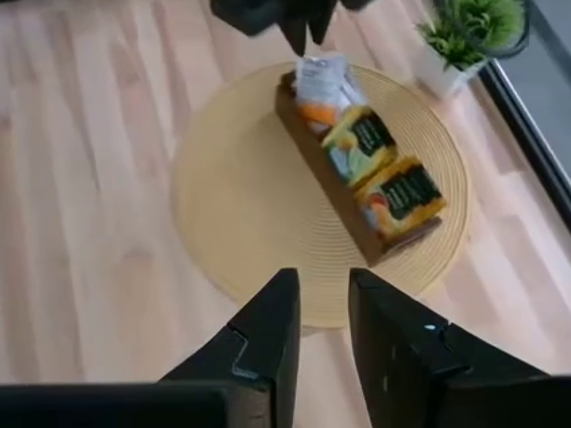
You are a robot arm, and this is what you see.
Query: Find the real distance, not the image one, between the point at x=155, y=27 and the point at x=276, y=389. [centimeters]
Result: They're about 65.9 centimeters apart.
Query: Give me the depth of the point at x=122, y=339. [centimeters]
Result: Approximately 45.9 centimeters.
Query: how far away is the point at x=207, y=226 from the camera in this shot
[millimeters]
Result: Close to 513 millimeters.
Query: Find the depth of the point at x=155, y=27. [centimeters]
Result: 62.3 centimeters or so.
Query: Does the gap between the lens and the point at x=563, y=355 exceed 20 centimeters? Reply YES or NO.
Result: YES
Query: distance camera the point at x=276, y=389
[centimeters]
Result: Somewhere near 6.0 centimeters.
